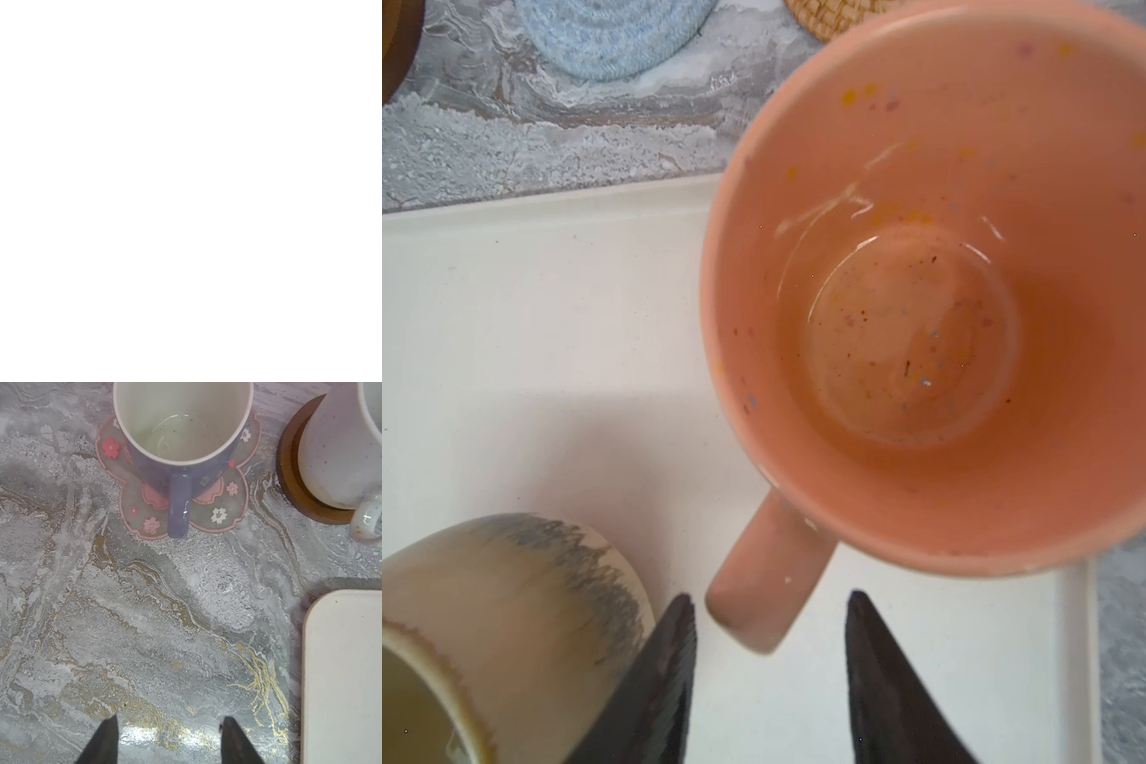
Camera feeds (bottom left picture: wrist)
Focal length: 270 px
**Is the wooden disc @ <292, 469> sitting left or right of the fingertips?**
right

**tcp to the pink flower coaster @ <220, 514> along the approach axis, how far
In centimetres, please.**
18.5 cm

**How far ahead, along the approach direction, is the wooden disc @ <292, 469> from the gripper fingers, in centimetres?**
19.2 cm

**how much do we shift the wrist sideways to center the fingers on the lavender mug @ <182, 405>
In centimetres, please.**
right 1.5 cm

